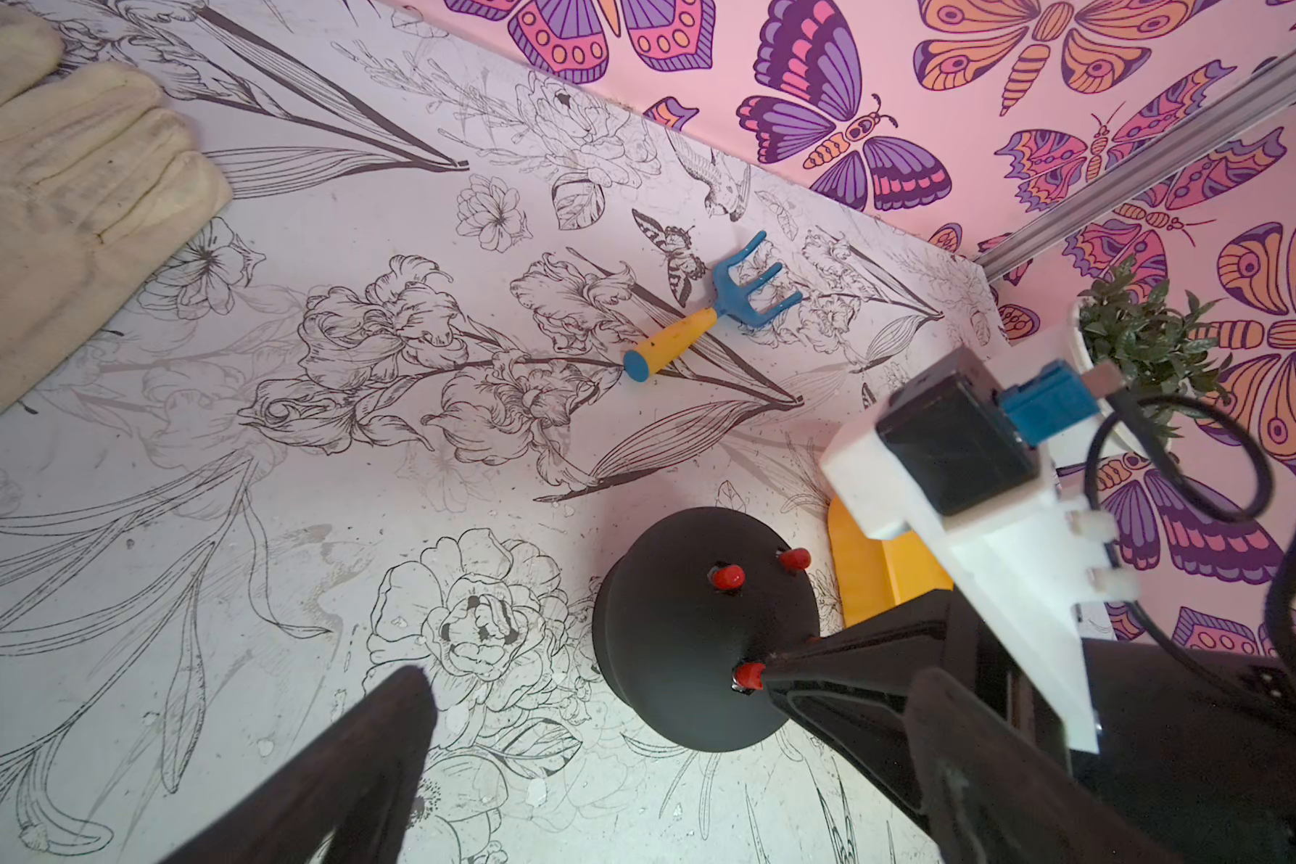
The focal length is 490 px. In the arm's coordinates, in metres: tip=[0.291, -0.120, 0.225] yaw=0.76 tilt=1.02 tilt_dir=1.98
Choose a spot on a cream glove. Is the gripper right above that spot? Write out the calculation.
Cream glove: at (109, 185)
Spot straight below the gripper: (480, 685)
Gap right in the picture ≈ -0.222 m
Gap up in the picture ≈ 0.216 m
Picture right, in the arm's axes = (cos(yaw), sin(yaw)) = (cos(0.76), sin(0.76)) = (0.725, 0.689)
Picture up, in the arm's axes = (-sin(yaw), cos(yaw)) = (-0.689, 0.725)
Move = gap right × picture right + gap up × picture up = -0.222 × (0.725, 0.689) + 0.216 × (-0.689, 0.725) = (-0.310, 0.004) m
Target = tip + move = (0.291, -0.120) + (-0.310, 0.004) = (-0.019, -0.116) m
Distance to move = √((-0.310)² + 0.004²) = 0.310 m
Lined up (within 0.02 m)? 0.310 ≥ 0.02, so no
